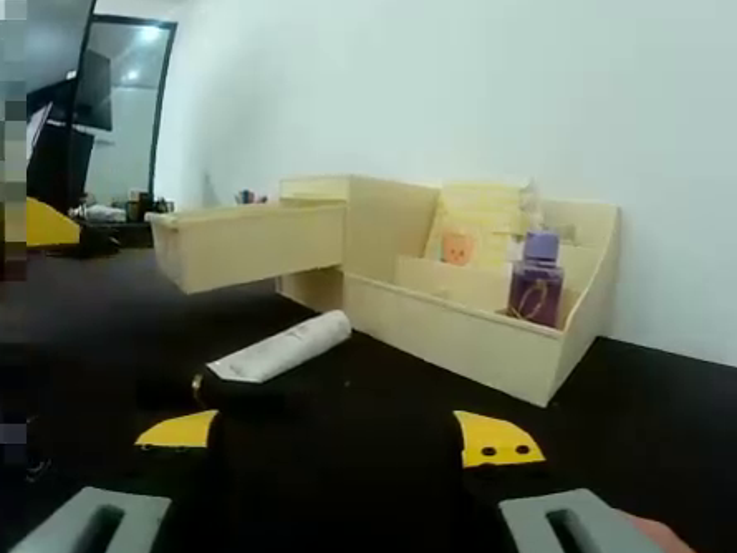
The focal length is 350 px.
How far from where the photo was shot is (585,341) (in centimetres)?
26.8

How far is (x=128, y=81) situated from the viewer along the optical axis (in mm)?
1800

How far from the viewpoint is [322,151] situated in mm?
680

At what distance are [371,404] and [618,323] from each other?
0.314 m

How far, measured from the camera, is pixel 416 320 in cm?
27.8

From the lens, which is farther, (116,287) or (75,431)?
(116,287)

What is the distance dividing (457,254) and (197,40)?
1.831m

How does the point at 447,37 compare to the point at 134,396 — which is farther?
the point at 447,37

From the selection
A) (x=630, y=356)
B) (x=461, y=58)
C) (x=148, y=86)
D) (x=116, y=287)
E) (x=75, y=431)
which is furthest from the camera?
(x=148, y=86)

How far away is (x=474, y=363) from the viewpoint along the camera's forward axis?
240 millimetres

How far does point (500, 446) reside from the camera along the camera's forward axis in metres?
0.088

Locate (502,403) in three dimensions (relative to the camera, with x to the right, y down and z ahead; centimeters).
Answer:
(9.0, 8.4, 21.0)

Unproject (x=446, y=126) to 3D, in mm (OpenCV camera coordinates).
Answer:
(116, -214, 464)

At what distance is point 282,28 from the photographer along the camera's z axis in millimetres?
757

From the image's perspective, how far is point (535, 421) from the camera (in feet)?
0.605

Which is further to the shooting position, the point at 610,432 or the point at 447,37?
the point at 447,37

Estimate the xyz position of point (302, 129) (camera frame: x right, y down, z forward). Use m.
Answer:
(-0.145, -0.327, 0.724)

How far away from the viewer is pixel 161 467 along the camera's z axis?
0.226ft

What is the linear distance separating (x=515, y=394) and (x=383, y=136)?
469 mm

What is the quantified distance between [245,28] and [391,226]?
1062 millimetres

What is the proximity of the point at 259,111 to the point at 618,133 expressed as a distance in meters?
0.877

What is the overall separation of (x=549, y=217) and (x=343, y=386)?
0.927 ft

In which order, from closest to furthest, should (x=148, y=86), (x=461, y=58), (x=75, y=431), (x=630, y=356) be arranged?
(x=75, y=431), (x=630, y=356), (x=461, y=58), (x=148, y=86)
